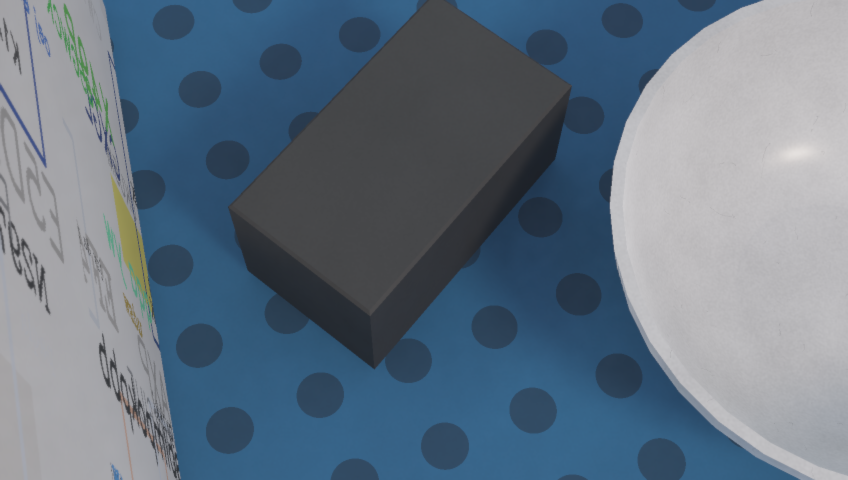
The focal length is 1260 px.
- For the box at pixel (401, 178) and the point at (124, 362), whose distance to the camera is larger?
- The box at pixel (401, 178)
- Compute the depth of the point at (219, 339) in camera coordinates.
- ~33.2cm
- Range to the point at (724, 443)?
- ~32.2cm
